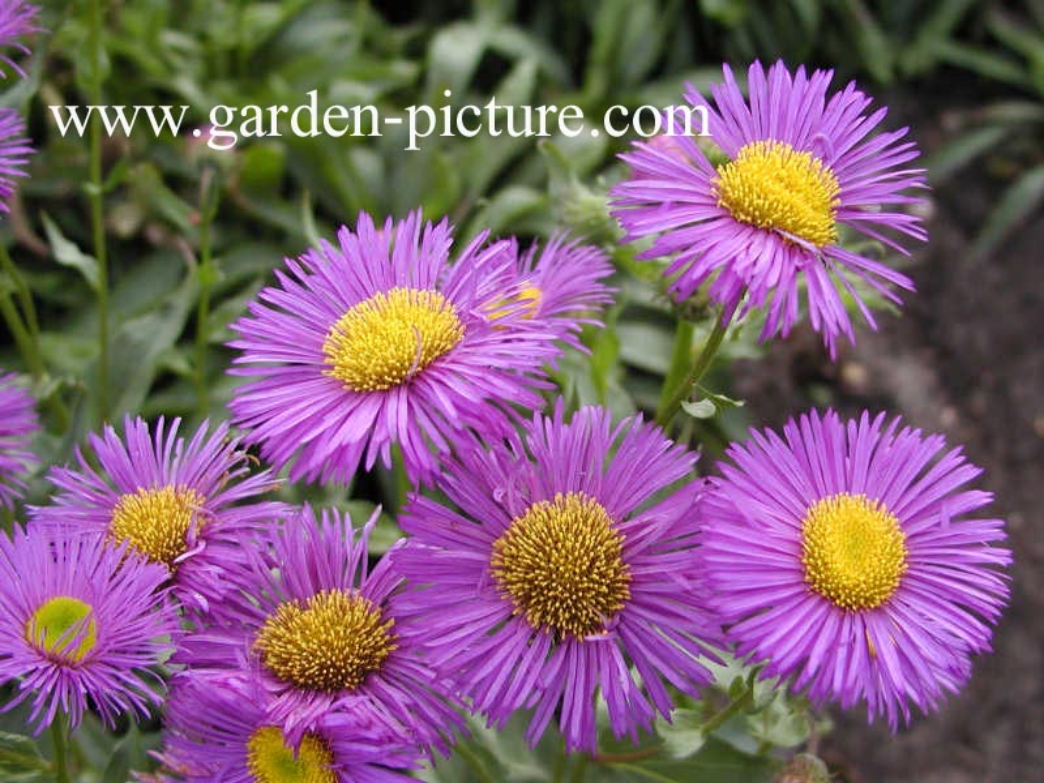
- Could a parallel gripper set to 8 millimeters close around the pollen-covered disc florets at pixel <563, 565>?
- Nope.
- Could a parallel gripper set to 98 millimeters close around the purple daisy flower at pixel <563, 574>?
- Yep.
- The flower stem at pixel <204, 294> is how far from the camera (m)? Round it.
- 0.33 meters.
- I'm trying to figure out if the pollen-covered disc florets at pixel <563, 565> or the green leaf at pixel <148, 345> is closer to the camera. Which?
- The pollen-covered disc florets.
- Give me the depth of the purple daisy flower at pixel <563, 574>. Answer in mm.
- 246 millimeters.
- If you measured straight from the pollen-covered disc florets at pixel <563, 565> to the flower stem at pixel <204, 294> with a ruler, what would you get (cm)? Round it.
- 11 centimeters.
